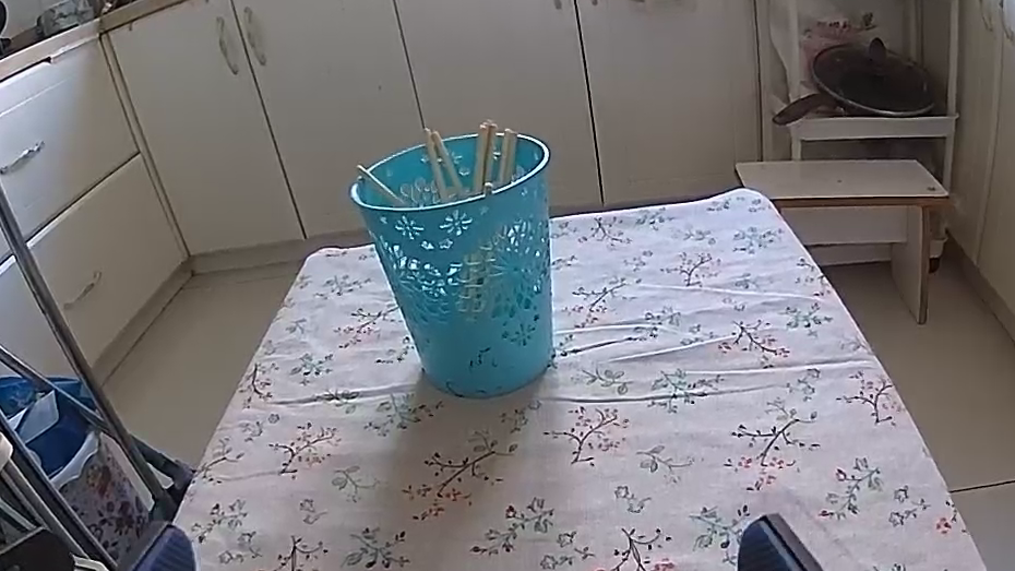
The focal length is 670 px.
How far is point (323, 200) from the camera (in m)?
1.612
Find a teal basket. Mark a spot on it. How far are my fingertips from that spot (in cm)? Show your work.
Where the fingertips would meet: at (473, 527), depth ~ 12.9 cm
Teal basket: at (472, 277), depth ~ 42.7 cm
Forward = object depth - fingertip depth = 42.7 - 12.9 = 29.8 cm
Right of the fingertips ~ 0.2 cm
Down from the fingertips ~ -7.7 cm
Total distance = sqrt(forward**2 + right**2 + down**2) = sqrt(29.8**2 + 0.2**2 + (-7.7)**2) = 30.8 cm
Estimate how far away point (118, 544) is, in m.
0.889
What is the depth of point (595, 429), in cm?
44.0
